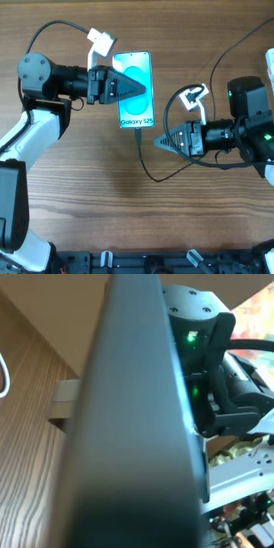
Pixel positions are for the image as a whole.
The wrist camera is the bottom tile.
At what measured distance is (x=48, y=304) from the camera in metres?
0.834

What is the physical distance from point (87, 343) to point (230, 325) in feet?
2.309

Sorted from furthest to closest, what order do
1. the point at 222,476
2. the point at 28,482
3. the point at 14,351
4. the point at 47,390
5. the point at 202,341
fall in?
the point at 47,390 > the point at 14,351 > the point at 28,482 > the point at 222,476 > the point at 202,341

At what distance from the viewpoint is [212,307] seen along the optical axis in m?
0.238

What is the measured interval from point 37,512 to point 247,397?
246 millimetres

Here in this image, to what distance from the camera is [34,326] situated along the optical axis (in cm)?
86.2

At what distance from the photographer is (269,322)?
234.5 centimetres

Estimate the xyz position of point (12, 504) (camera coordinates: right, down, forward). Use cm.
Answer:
(-17.9, 13.4, 45.5)

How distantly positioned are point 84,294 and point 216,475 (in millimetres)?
589

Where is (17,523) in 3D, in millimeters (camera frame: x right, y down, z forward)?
(-167, 156, 444)

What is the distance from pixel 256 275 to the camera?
833 mm

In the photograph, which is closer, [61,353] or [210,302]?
[210,302]

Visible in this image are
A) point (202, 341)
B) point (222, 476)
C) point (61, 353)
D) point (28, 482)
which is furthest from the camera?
point (61, 353)

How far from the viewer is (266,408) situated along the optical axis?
30.6 cm

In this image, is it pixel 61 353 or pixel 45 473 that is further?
pixel 61 353

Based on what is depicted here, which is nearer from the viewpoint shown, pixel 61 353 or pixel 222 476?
pixel 222 476

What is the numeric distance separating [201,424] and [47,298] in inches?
26.82

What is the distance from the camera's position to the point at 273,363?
2.541 meters

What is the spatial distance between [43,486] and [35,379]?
27.1 centimetres

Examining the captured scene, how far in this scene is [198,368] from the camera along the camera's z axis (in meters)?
0.263

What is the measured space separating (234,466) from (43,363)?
52.8 centimetres

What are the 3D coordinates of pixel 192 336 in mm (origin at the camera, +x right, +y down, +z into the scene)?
(40, -54, 229)

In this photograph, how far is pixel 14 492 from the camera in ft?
1.553
